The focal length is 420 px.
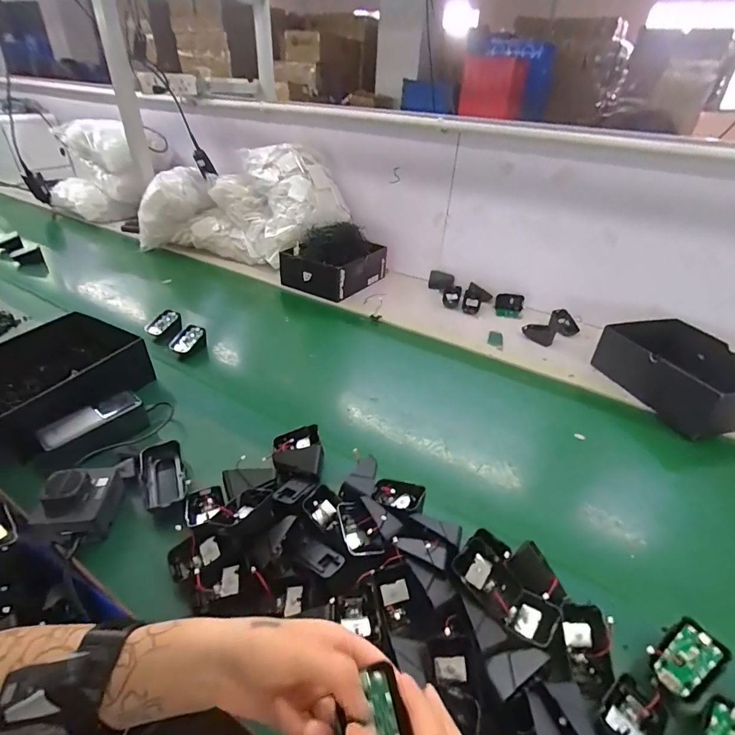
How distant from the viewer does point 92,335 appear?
750mm

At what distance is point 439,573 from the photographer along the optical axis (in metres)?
0.44

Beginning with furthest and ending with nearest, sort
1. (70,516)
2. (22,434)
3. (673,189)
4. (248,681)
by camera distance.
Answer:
1. (673,189)
2. (22,434)
3. (70,516)
4. (248,681)

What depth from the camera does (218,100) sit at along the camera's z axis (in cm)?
139.3

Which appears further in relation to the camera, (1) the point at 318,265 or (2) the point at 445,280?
(2) the point at 445,280

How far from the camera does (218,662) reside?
287mm

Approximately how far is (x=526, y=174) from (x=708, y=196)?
0.36 meters

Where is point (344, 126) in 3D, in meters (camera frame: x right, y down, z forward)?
(-0.067, -0.691, 1.207)

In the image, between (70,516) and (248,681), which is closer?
(248,681)

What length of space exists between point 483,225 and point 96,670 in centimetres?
107.9

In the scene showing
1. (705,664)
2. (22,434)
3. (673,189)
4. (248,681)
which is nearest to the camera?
(248,681)

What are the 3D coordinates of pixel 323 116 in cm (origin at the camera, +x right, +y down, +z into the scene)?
(-12.7, -72.3, 121.5)

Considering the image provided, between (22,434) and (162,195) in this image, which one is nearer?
(22,434)

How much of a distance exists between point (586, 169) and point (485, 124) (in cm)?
24.8

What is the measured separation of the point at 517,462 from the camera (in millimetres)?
940

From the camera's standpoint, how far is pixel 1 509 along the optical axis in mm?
553

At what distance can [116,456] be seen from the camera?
58.1 cm

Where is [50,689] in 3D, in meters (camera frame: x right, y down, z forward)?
(-0.194, 0.197, 0.258)

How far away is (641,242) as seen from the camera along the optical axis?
956 mm

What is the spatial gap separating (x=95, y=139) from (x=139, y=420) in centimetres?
135.3

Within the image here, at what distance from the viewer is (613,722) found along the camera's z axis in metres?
0.36

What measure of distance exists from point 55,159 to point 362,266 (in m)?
1.97

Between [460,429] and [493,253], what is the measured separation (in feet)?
1.55
